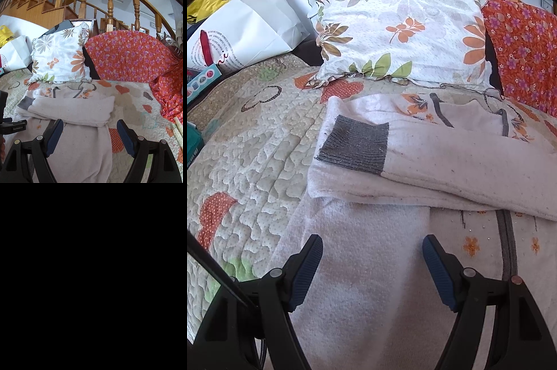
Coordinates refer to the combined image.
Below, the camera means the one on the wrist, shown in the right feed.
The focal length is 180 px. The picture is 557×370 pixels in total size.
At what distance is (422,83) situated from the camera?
0.315 meters

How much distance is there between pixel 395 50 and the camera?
0.928 feet

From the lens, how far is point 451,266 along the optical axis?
0.258 feet

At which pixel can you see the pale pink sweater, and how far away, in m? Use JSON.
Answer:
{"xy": [461, 171], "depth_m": 0.170}

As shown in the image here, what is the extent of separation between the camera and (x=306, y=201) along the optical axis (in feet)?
0.572

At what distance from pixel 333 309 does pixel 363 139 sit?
178mm

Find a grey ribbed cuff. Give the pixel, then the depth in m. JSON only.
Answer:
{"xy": [355, 145], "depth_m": 0.192}

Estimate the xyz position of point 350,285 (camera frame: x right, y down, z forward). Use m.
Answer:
(-0.017, 0.081, 0.123)

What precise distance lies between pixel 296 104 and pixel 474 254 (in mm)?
359

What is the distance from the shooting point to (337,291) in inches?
4.70

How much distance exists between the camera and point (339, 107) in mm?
227

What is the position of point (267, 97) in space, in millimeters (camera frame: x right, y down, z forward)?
(-244, -209, 320)

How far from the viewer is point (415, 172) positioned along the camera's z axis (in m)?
0.168

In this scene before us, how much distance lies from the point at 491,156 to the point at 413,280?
172 millimetres

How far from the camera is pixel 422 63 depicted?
0.951 feet

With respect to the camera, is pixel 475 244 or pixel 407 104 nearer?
pixel 475 244

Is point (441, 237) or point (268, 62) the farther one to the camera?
point (268, 62)

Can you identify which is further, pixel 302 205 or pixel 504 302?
pixel 302 205

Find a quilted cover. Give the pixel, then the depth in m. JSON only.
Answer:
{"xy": [261, 159], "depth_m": 0.202}

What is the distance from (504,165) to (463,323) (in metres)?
0.199
